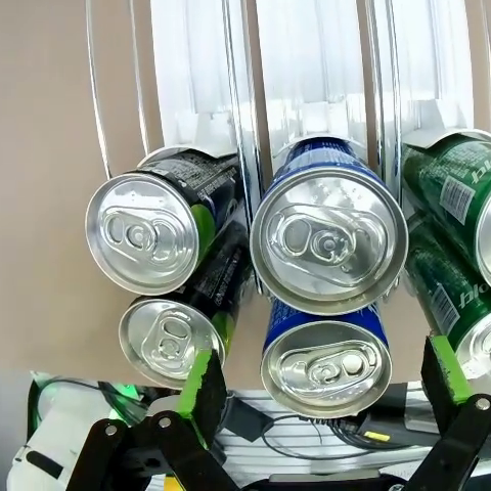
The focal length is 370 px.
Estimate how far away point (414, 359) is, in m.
0.309
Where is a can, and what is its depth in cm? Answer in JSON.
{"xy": [329, 234], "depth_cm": 11.9}
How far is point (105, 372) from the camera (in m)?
0.340
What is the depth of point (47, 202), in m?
0.269
